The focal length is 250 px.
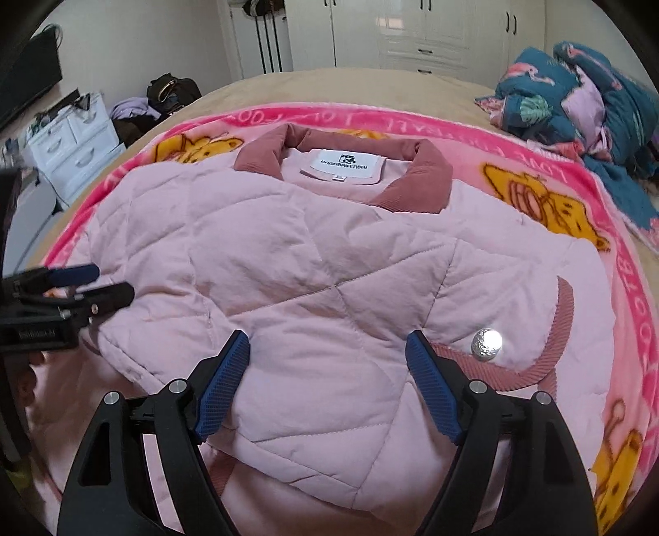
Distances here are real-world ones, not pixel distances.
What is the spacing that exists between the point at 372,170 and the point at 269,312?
20.1 cm

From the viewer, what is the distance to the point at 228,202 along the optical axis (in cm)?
15.3

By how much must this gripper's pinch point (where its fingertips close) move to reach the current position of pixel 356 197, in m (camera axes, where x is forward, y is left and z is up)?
(0.095, -0.025, 0.103)

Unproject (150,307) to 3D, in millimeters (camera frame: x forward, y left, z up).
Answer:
(124, 106, -22)

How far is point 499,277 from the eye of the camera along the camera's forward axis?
4.65 inches

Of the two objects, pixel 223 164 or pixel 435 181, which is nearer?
pixel 435 181

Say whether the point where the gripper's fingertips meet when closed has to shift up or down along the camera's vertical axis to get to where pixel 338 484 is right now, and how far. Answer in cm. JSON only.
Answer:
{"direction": "down", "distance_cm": 4.1}

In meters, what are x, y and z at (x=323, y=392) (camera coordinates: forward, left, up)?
(0.093, 0.001, -0.048)

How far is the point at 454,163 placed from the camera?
297 mm

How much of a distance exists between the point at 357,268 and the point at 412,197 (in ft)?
0.39

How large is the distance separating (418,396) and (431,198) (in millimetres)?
168

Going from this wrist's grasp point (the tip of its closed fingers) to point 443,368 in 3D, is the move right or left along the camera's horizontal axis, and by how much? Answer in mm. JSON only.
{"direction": "right", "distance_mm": 41}

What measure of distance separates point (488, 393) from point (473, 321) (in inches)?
2.01

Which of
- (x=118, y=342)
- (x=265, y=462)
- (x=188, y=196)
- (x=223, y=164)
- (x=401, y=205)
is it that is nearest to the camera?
(x=265, y=462)

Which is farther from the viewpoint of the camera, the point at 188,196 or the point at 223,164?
the point at 223,164

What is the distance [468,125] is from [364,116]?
8.91 inches

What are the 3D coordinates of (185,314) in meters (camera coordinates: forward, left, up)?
(0.121, 0.077, -0.024)

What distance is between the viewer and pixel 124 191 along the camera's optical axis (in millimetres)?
196

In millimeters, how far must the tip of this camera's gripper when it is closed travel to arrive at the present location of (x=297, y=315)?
25

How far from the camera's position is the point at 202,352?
0.11 meters

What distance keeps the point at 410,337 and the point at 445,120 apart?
50.1cm

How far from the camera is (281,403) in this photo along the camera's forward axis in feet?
0.29

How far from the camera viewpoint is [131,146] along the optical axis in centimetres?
58.6

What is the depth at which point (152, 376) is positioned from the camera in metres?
0.09

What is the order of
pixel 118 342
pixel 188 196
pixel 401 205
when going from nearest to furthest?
pixel 118 342 < pixel 188 196 < pixel 401 205

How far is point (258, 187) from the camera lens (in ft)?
0.52
